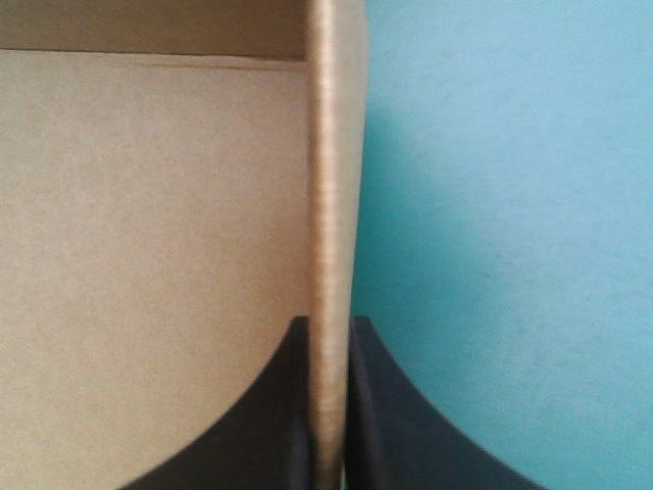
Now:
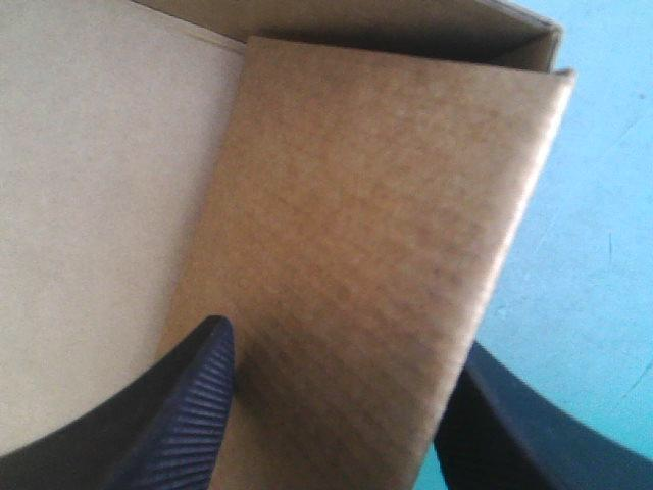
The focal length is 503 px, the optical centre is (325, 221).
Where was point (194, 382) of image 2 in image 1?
on the gripper
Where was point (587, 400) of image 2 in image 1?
out of view
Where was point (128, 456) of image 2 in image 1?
on the gripper
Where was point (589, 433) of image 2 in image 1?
on the gripper
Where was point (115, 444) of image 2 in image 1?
on the gripper
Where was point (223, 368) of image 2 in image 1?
on the gripper
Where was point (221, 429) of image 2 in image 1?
on the gripper
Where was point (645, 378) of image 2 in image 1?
out of view
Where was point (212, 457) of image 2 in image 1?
on the gripper
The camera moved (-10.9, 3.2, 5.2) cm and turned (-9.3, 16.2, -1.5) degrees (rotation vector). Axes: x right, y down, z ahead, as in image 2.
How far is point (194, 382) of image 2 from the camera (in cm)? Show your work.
Same point in image 1: it moves with the camera, so can't triangulate
Depth by eye ~ 9.0 cm
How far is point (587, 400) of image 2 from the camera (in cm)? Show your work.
Same point in image 1: out of view, so can't triangulate
Depth by eye ~ 20.3 cm
